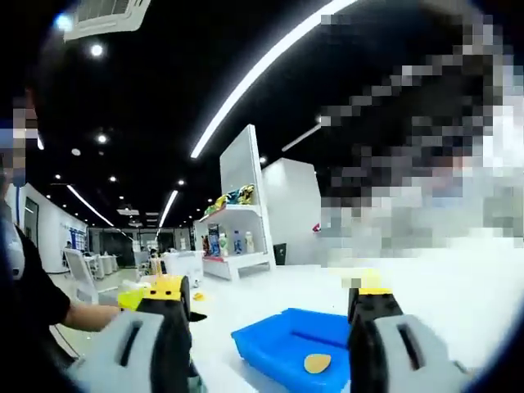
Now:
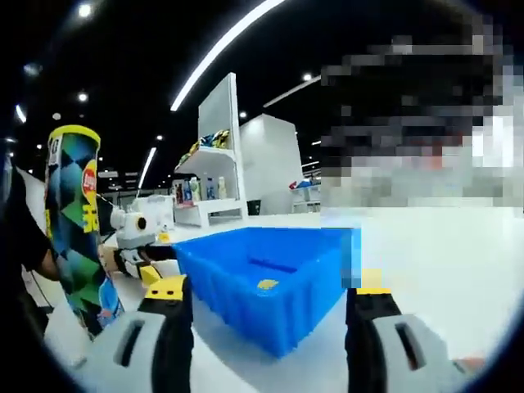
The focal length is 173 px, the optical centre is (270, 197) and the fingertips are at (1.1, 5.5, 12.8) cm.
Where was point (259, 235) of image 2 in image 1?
[300, 315]
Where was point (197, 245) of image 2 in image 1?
[249, 334]
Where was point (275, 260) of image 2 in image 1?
[317, 334]
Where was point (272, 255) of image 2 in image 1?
[313, 330]
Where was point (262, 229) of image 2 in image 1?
[302, 311]
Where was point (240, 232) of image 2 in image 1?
[282, 315]
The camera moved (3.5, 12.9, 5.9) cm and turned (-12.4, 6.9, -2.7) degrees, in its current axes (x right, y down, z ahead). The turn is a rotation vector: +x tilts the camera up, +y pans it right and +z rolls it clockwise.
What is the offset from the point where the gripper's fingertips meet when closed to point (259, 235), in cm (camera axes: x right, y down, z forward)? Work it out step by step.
Match in image 1: (300, 315)
Lens distortion: too large to triangulate
Depth by eye ≈ 32.3 cm
Right of the camera = (x − centre x) × depth / focal length = (259 − 270) × 32.3 / 173 = -2.1 cm
Down from the camera = (y − centre y) × depth / focal length = (235 − 197) × 32.3 / 173 = 7.1 cm
From the fingertips = (right, down, depth) − fingertips = (-2.1, 7.1, 32.3) − (1.1, 5.5, 12.8) = (-3.2, 1.6, 19.5) cm
Is that point where the fingertips would close? no
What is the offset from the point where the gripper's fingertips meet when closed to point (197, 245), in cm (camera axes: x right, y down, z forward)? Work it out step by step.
Match in image 1: (249, 334)
Lens distortion: too large to triangulate
Depth by eye ≈ 26.8 cm
Right of the camera ≈ -12.4 cm
Down from the camera ≈ 8.2 cm
From the fingertips = (right, down, depth) − fingertips = (-12.4, 8.2, 26.8) − (1.1, 5.5, 12.8) = (-13.5, 2.7, 14.0) cm
Is that point where the fingertips would close? no
